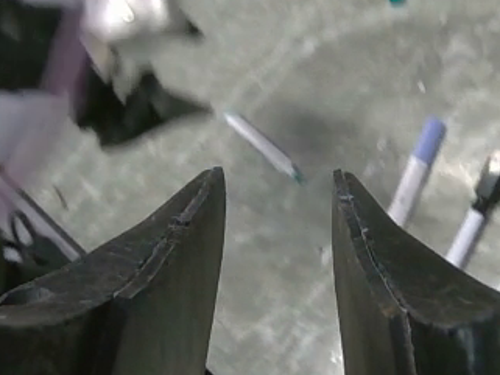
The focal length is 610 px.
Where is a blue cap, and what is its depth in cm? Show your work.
Pixel: (432, 137)
Opposite edges: (422, 159), (439, 120)
Apparent span = √((439 - 422)² + (159 - 120)²) = 43 px
Real span ≈ 2.8 cm
Depth = focal length · real span / apparent span = 610 · 2.8 / 43 = 39.7 cm
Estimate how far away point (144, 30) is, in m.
0.31
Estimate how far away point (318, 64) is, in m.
0.51
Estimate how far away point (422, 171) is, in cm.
40.5
